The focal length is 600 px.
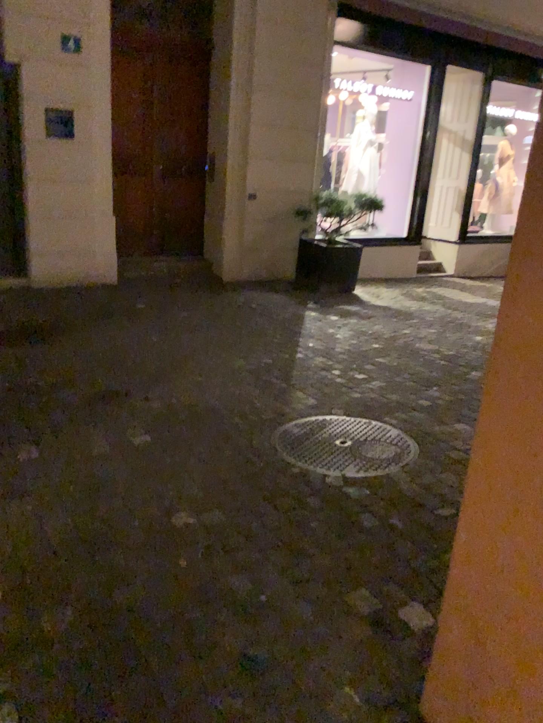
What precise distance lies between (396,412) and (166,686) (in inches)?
84.6

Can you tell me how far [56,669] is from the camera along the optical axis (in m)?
1.51

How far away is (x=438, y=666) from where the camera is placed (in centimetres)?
138

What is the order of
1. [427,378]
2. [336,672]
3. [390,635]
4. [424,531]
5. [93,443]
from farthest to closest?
[427,378], [93,443], [424,531], [390,635], [336,672]

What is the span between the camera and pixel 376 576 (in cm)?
192

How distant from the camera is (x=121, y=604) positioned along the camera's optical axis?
175cm

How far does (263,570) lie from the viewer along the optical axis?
193 cm

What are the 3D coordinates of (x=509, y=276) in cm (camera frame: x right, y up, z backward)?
(44, 14, -111)

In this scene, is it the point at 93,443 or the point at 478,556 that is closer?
the point at 478,556

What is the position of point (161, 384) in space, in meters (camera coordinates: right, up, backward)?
(-0.67, -0.19, -3.67)

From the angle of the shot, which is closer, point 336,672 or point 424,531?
point 336,672

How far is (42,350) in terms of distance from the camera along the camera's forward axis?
4371 mm

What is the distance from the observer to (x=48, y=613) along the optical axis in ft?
5.61

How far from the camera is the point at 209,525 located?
2174 mm

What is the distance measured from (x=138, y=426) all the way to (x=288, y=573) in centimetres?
137

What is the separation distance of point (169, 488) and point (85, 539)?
1.44 feet

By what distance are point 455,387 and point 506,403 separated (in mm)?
2796

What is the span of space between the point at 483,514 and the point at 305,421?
1.98 metres

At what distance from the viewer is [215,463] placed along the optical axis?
266 cm

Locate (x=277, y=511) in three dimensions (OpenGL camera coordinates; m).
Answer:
(0.03, -0.61, -2.29)

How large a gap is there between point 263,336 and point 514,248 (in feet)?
12.7

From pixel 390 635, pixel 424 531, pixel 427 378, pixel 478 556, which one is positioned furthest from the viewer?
pixel 427 378

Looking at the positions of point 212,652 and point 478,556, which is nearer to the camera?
point 478,556
